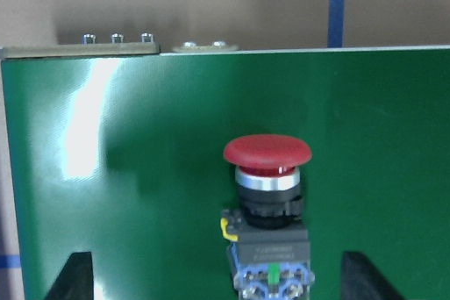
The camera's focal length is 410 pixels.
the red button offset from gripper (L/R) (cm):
right: 2.6
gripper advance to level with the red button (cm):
3.3
